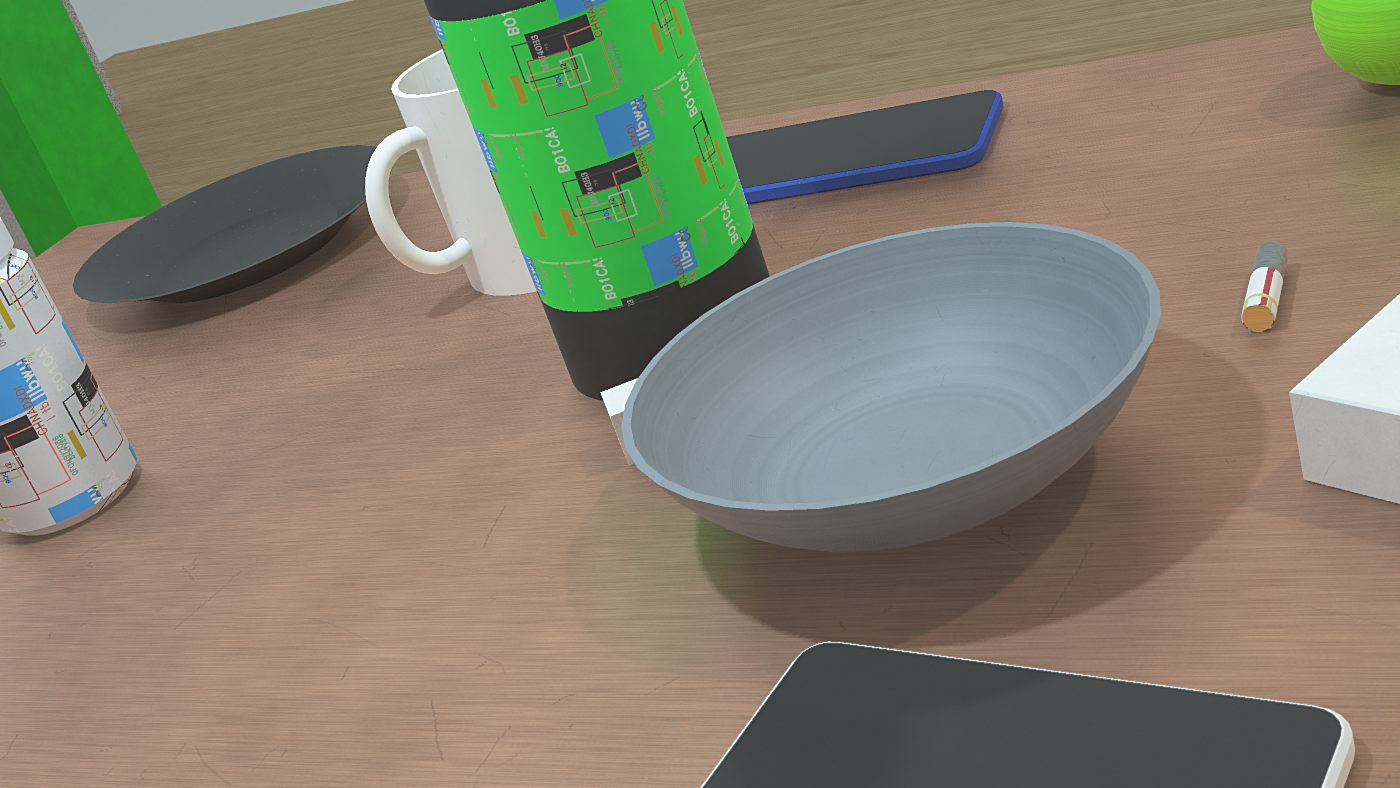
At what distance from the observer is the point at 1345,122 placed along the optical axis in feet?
2.174

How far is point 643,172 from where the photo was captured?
59.7cm

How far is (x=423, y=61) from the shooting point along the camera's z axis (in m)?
0.787

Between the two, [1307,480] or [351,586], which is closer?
[1307,480]

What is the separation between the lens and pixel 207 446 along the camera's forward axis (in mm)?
727

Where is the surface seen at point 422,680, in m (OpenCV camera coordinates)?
(-0.085, 0.088, 0.519)

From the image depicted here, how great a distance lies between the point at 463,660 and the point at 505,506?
89 mm

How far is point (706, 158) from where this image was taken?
2.012 ft

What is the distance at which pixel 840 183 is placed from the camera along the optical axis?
75.8cm

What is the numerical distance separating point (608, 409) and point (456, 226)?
209mm

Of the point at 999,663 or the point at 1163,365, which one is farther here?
the point at 1163,365

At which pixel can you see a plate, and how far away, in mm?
(231,231), 979 mm

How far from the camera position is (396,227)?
74.5cm

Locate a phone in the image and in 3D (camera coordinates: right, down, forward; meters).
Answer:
[866,147], at (0.076, -0.113, 0.774)

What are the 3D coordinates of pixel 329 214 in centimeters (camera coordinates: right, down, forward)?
(-20.9, -10.1, 95.0)

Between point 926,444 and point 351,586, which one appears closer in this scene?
point 926,444

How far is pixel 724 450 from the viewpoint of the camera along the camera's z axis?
21.77 inches

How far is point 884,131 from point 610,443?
249 millimetres

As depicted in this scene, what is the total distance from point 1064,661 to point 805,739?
71mm
